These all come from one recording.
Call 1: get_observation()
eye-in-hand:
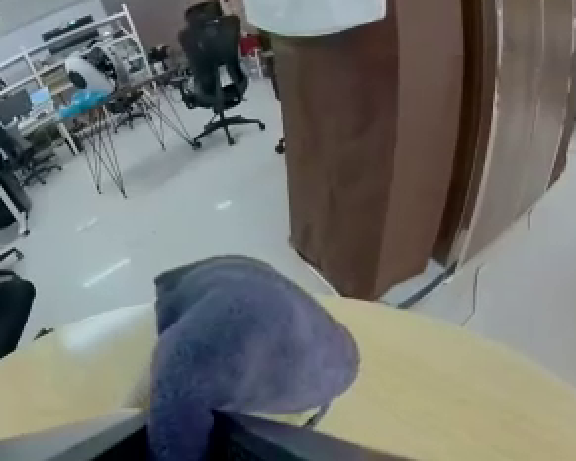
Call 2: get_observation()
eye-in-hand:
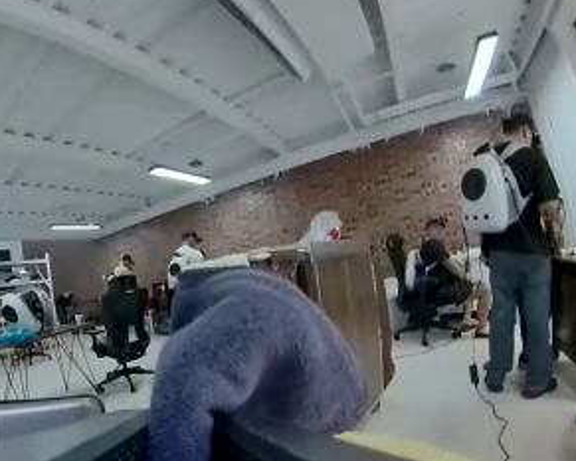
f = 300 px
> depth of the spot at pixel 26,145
~2.40 m
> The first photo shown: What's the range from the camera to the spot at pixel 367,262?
~0.73 m
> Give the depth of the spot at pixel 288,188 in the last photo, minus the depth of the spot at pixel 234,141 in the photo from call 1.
2.11 m
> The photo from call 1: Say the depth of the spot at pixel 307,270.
~1.03 m
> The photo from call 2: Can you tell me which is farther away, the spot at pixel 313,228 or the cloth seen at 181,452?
the spot at pixel 313,228
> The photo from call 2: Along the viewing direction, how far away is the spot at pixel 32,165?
~2.86 m
